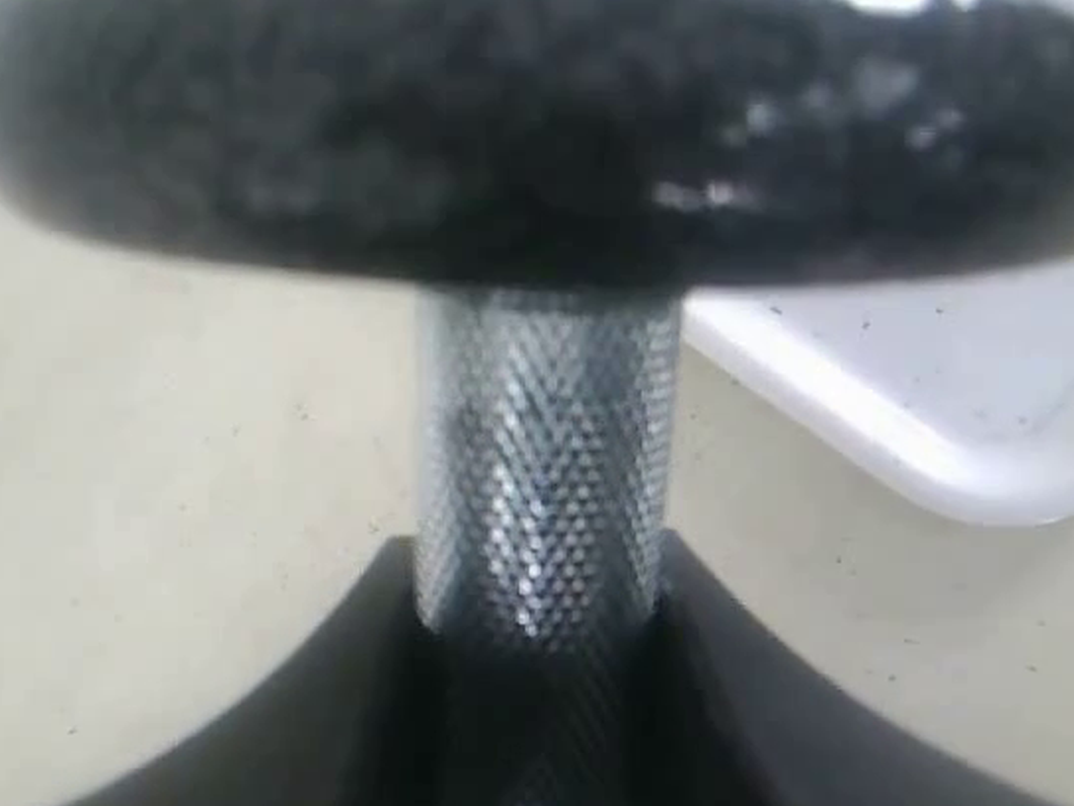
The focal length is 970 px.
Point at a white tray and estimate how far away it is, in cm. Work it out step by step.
Location: (996, 394)
Opposite edges: (923, 285), (960, 517)
Size in the image = sqrt((960 - 923)**2 + (517 - 285)**2) = 235 px
Physical size ~ 5.8 cm
Depth = focal length * physical size / size in the image = 970 * 5.8 / 235 = 23.9 cm
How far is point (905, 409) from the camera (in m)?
0.228
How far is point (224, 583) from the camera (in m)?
0.262
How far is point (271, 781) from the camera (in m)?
0.067
